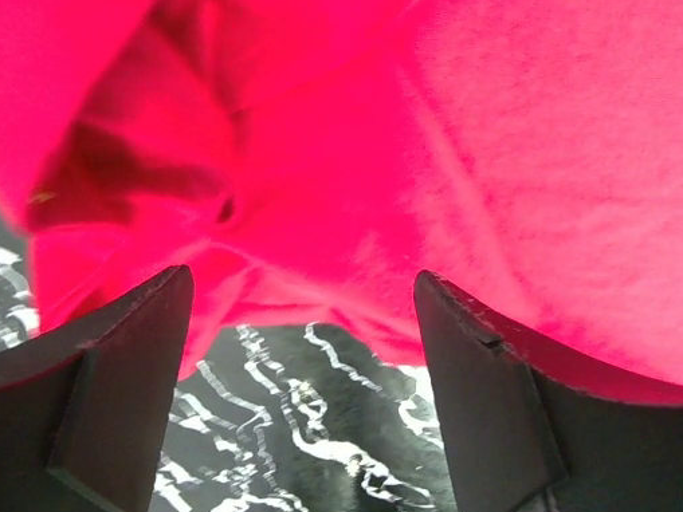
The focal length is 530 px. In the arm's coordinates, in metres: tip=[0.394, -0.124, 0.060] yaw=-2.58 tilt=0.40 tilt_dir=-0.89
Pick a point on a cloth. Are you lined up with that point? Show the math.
Cloth: at (311, 97)
Where the gripper would land: (310, 211)
Error right in the image: about 0.000 m
Error up in the image: about 0.043 m
Image right, in the arm's axes = (cos(yaw), sin(yaw)) = (cos(-2.58), sin(-2.58)) = (-0.846, -0.533)
Image up, in the arm's axes = (-sin(yaw), cos(yaw)) = (0.533, -0.846)
Move = error right * image right + error up * image up = 0.000 * (-0.846, -0.533) + 0.043 * (0.533, -0.846) = (0.023, -0.036) m
New position = tip + move = (0.394, -0.124) + (0.023, -0.036) = (0.417, -0.160) m
Distance to move = sqrt(0.023^2 + (-0.036)^2) = 0.043 m
Lined up (within 0.02 m)? 0.043 >= 0.02, so no
